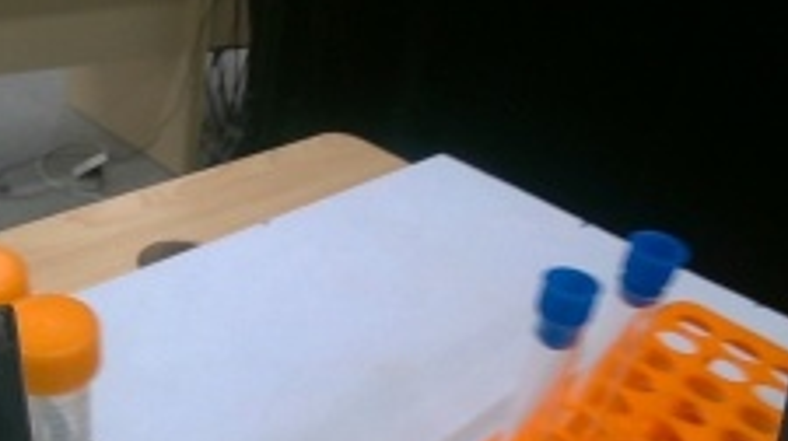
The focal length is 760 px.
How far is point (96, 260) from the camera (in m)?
0.44
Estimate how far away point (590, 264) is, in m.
0.49
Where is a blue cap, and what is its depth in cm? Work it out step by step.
Position in the image: (660, 253)
Edges: (623, 299), (667, 236)
Span in the image = sqrt((667 - 623)^2 + (299 - 236)^2) = 77 px
True span: about 2.3 cm
Depth = focal length * true span / span in the image = 760 * 2.3 / 77 = 22.7 cm
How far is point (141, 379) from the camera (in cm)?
33.6
